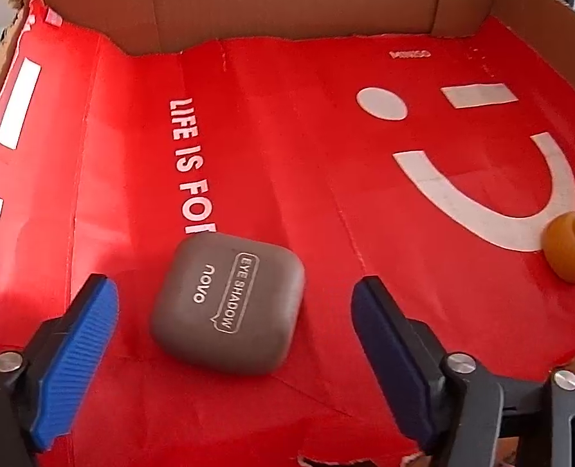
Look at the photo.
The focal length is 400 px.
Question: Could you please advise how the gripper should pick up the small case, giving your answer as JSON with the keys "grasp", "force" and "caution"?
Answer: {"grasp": "close the fingers on two opposite sides of the case", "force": "gentle but firm", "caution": "the rounded edges may slip, so check the hold before lifting"}

Question: At what distance from the camera does point <147, 123> appear? Roughly is fine.
Answer: 20 centimetres.

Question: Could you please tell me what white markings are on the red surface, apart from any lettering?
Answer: A dot, a bar and a smile-like curve.

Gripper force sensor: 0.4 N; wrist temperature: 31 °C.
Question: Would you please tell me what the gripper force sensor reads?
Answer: 0.4 N

Question: How far is point <535, 356> from me, looking through this camera? Roughly is fine.
Answer: 14 centimetres.

Question: Could you check which is nearer to the camera, the red printed sheet at pixel <287, 128> or the grey eye-shadow case at pixel <228, 314>?
Answer: The grey eye-shadow case.

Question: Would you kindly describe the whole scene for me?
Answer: A small rounded item rests on a red surface with white printing, which seems to lie inside a cardboard box. Two gripper fingers reach in from the bottom of the view, one on either side of it. Part of a rounded orange-brown object shows at the right edge.

